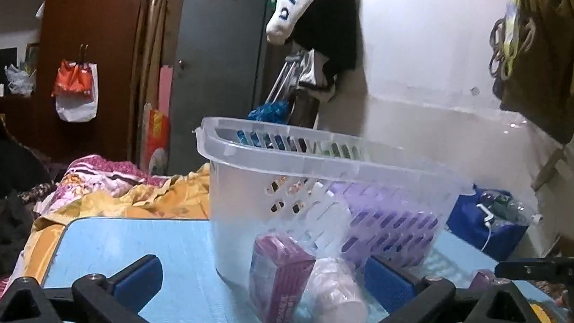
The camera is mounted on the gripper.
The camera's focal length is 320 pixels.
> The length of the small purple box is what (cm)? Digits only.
7
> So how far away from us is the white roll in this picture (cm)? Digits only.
22
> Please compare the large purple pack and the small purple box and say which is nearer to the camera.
small purple box
